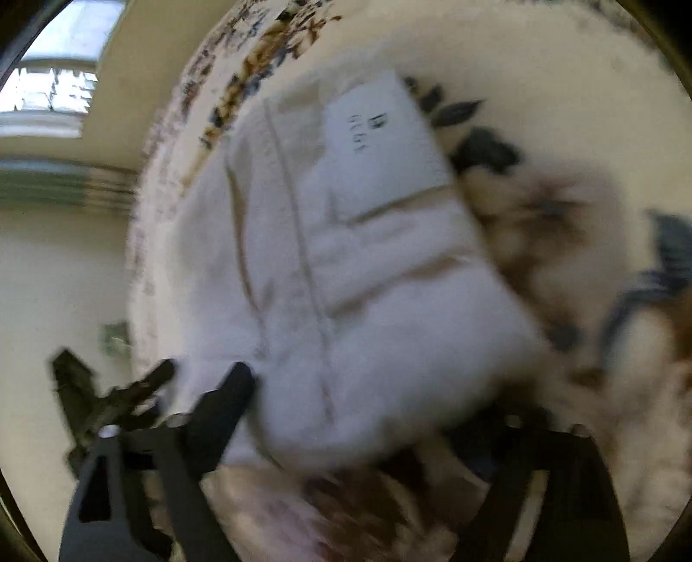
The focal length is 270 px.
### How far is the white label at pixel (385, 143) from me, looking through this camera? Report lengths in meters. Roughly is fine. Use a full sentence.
Along the camera's viewing axis, the white label at pixel (385, 143) is 0.07 meters out.

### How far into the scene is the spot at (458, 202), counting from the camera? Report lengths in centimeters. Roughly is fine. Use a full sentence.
The spot at (458, 202) appears at a camera distance of 6 centimeters.

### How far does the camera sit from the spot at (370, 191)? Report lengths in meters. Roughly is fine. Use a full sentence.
From the viewpoint of this photo, the spot at (370, 191) is 0.07 meters away.

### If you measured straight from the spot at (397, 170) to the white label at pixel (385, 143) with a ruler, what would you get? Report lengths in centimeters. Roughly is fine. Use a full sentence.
The direct distance between the spot at (397, 170) and the white label at pixel (385, 143) works out to 1 centimeter.

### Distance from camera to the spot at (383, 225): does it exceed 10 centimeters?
No

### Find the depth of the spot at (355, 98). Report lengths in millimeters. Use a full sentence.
The z-distance from the camera to the spot at (355, 98) is 77 millimeters.

